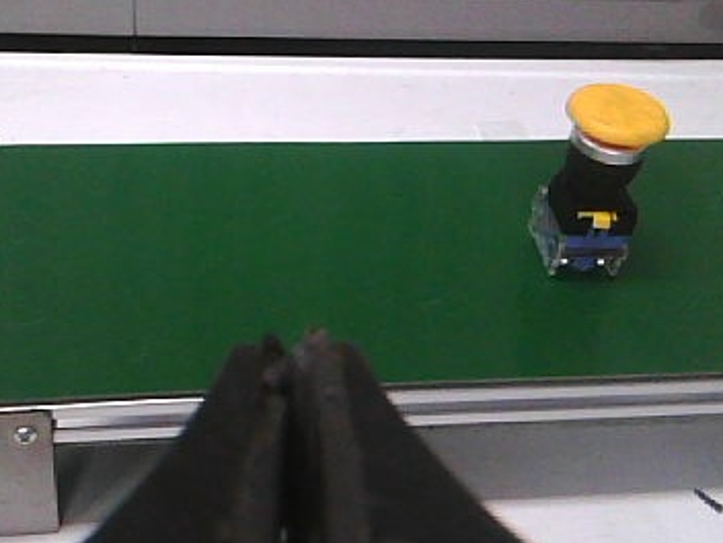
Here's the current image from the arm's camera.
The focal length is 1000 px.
Relative to the camera, the spot at (62, 130) sits at a depth of five hundred seventy millimetres.
The camera depth at the spot at (516, 29) is six hundred eighty-two millimetres.
The segment joining the spot at (565, 237) and the spot at (150, 490) has a length of three hundred thirty-nine millimetres.
